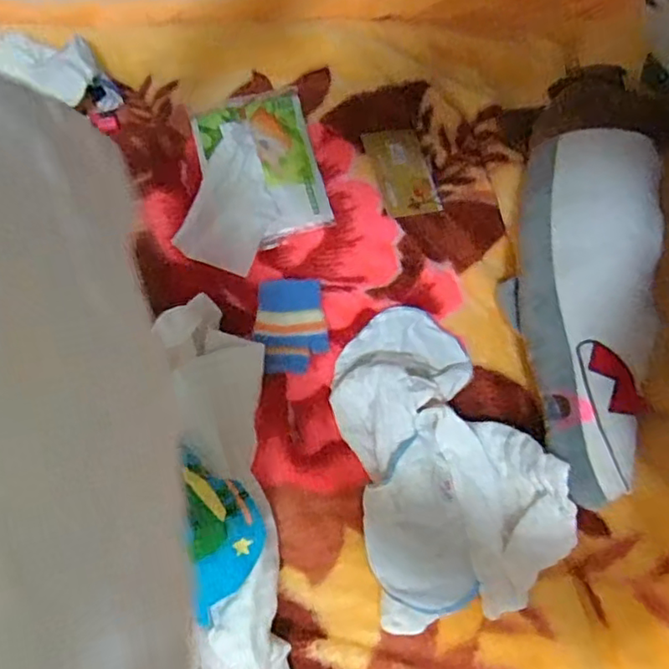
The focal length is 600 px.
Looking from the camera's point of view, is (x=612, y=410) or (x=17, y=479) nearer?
(x=17, y=479)

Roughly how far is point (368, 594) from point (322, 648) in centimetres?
5.0

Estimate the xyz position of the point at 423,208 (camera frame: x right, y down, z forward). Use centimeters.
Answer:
(8.0, -11.3, 53.8)

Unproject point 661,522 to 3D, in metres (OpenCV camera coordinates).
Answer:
(0.237, 0.136, 0.440)

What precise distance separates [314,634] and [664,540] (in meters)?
0.265

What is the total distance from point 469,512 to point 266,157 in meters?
0.340

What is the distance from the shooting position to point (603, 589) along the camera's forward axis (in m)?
0.461

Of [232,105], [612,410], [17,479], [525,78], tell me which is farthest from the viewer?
[525,78]

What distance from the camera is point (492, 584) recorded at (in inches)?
17.75

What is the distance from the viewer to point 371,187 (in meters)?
0.536

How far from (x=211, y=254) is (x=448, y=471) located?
10.28 inches

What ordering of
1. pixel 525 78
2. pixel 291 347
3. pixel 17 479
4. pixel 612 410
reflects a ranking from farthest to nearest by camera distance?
pixel 525 78 > pixel 291 347 > pixel 612 410 > pixel 17 479

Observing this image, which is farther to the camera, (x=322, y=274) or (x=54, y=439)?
(x=322, y=274)

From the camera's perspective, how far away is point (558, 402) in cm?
44.2

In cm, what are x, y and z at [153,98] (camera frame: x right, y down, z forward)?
(-17.0, -22.2, 55.9)

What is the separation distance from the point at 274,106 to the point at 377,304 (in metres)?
0.206

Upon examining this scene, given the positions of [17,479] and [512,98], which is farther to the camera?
[512,98]

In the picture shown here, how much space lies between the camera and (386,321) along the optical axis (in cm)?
50.2

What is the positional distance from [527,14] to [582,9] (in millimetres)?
51

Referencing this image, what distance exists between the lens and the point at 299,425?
48.5cm

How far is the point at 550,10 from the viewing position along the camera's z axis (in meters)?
0.587

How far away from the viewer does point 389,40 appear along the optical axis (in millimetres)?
605

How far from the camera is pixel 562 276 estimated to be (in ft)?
1.517
